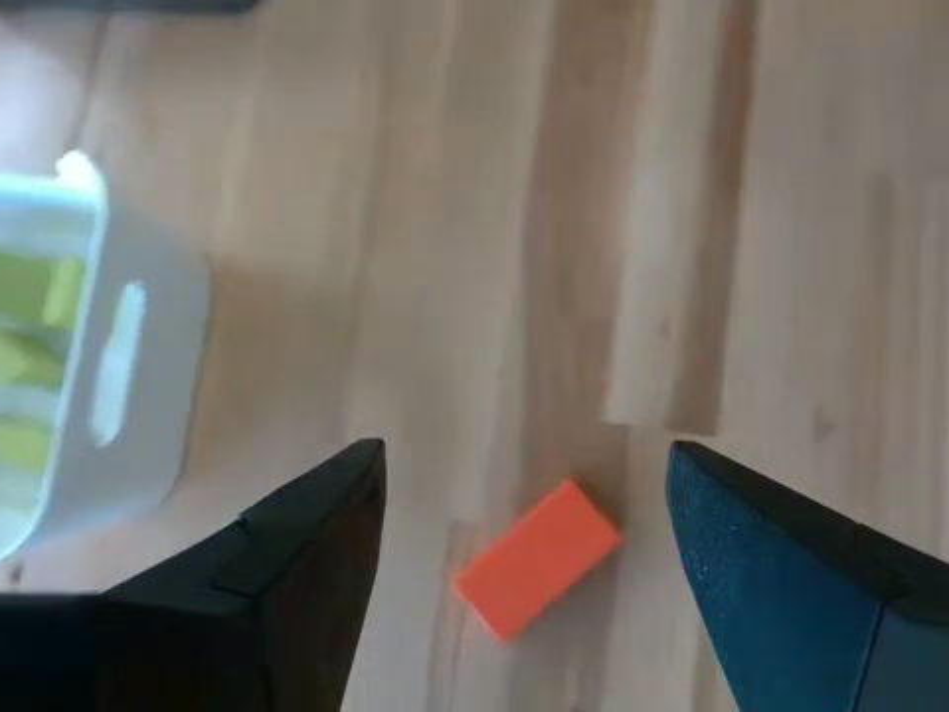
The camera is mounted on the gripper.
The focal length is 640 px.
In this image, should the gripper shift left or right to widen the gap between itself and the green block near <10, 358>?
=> Right
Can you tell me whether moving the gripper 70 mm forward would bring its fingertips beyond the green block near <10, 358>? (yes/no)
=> No
